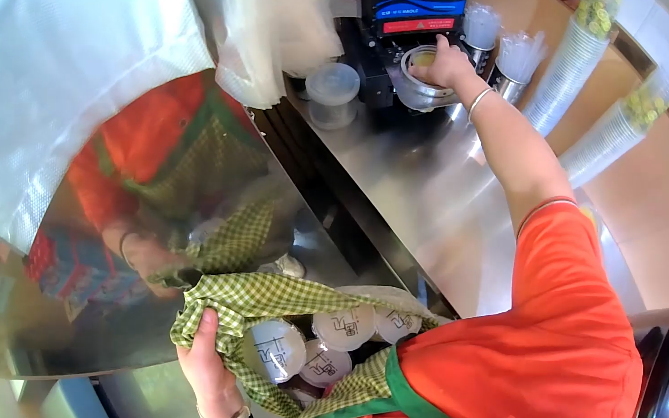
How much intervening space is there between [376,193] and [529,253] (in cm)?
63.2

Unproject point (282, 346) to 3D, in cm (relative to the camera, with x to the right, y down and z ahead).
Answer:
(-7.1, 17.9, 32.7)

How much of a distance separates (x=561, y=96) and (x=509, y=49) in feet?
0.49

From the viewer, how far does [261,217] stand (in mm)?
359

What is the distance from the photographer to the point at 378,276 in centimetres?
120.0

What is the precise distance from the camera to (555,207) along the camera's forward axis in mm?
200

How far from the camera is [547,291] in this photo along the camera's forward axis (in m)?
0.17

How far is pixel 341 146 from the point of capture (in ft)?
2.36

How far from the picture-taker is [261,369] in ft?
1.03

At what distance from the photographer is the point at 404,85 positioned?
47.3 cm

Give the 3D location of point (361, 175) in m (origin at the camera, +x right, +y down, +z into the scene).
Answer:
(0.078, -0.096, 0.792)

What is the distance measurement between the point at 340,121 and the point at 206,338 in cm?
55.9

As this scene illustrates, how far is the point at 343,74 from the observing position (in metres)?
0.55

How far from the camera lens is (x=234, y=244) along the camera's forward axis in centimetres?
30.0

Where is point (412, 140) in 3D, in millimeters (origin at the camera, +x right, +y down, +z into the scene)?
(204, -182, 692)

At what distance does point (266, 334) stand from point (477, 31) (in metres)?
0.70
